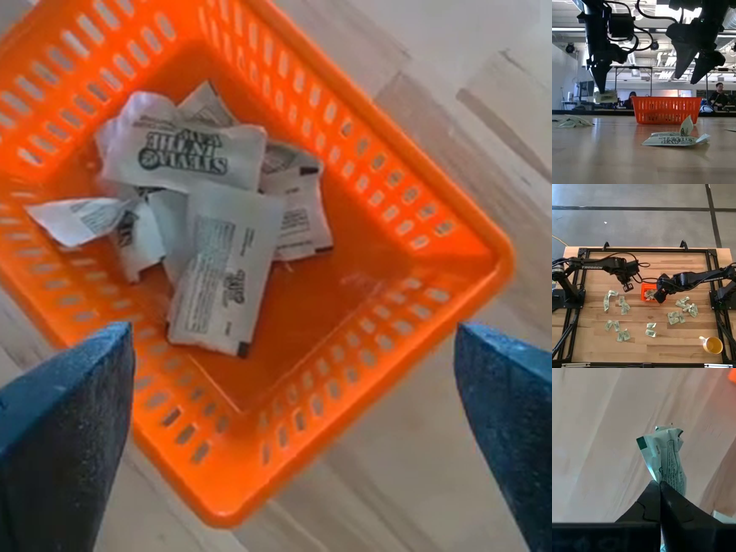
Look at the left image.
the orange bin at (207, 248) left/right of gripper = left
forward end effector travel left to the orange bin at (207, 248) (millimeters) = 91
